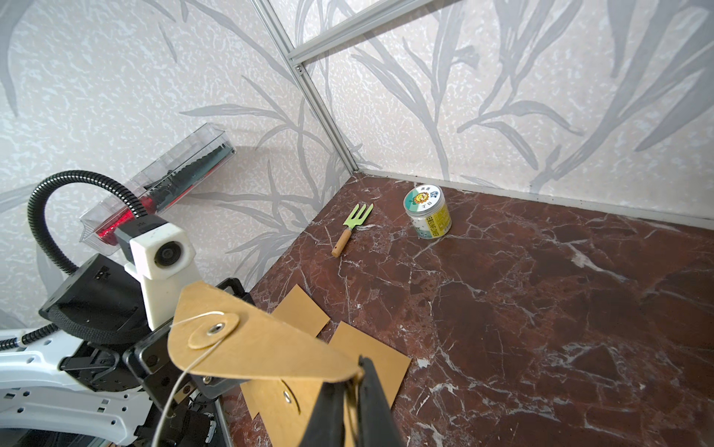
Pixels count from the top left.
Prompt: Find the true width of the small labelled jar.
Response: The true width of the small labelled jar is 77 mm.

Prompt: What's the distance from my viewpoint to the small labelled jar?
Response: The small labelled jar sits 527 mm from the camera.

Prompt: I'm wondering how far the green garden fork located at column 355, row 219 is from the small labelled jar located at column 425, row 202.
Response: The distance of the small labelled jar located at column 425, row 202 from the green garden fork located at column 355, row 219 is about 253 mm.

